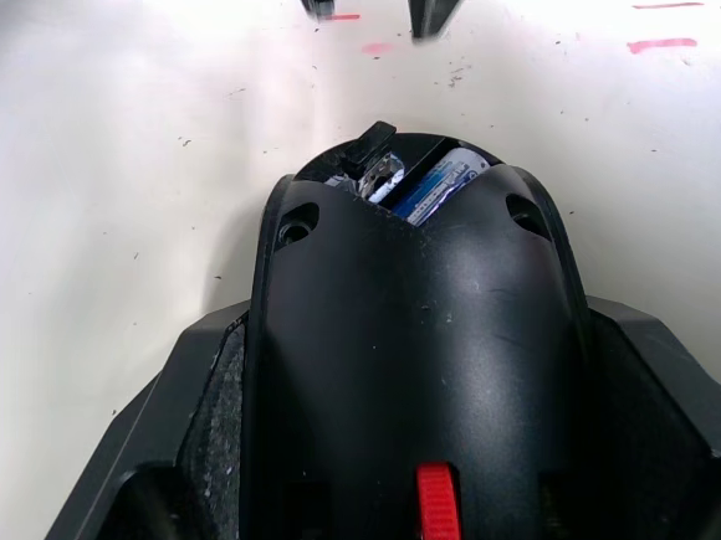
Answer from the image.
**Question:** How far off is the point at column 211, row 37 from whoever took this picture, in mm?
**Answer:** 168 mm

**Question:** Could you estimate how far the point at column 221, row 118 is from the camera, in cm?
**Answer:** 14.8 cm

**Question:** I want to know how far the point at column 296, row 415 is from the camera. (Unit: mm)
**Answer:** 71 mm

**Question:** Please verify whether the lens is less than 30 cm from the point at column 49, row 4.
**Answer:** yep

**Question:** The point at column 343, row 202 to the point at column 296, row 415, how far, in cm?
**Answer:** 3.9 cm

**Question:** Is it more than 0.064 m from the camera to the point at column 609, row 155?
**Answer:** yep

